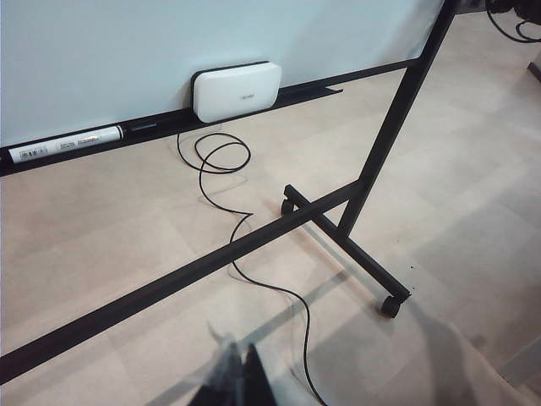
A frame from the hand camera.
To face the whiteboard located at <87, 63> head-on, the hand should translate 0.178 meters to the left and 0.017 meters up.
Along the tool axis, the whiteboard located at <87, 63> sits beyond the tool tip by 0.326 meters.
